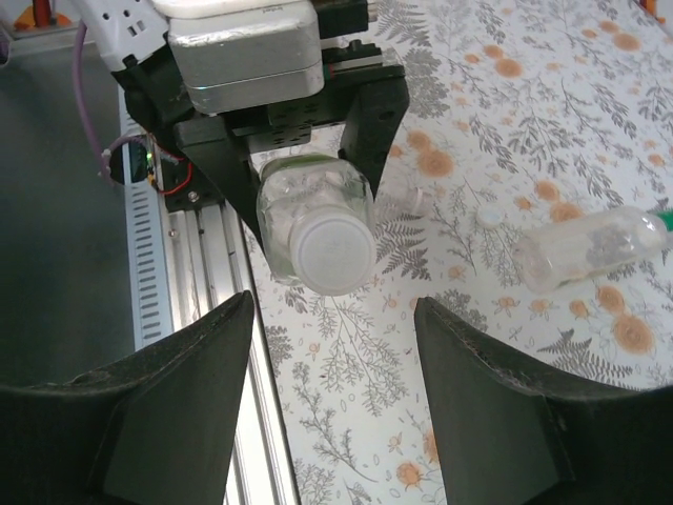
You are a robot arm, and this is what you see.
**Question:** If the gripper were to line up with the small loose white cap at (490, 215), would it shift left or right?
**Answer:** Right

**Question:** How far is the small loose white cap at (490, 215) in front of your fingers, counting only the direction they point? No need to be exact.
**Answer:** Roughly 27 centimeters

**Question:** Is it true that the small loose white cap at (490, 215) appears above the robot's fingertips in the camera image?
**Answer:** Yes

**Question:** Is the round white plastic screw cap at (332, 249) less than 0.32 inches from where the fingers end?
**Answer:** No

